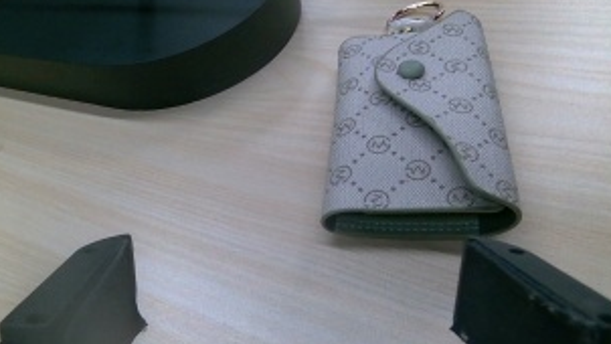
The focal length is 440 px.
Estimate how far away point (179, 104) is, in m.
0.24
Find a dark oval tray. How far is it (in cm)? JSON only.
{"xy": [136, 49], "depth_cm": 27.4}
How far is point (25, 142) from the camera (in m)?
0.25
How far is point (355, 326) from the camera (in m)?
0.15
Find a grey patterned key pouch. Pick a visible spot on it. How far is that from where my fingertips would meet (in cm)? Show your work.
Where the fingertips would meet: pixel (291, 258), depth: about 11.2 cm
Grey patterned key pouch: pixel (421, 183), depth: about 15.2 cm
Ahead = object depth - fingertip depth = 15.2 - 11.2 = 4.0 cm
Right of the fingertips: about 4.8 cm
Down from the fingertips: about -2.4 cm
Total distance = sqrt(ahead^2 + right^2 + down^2) = sqrt(4.0^2 + 4.8^2 + (-2.4)^2) = 6.7 cm
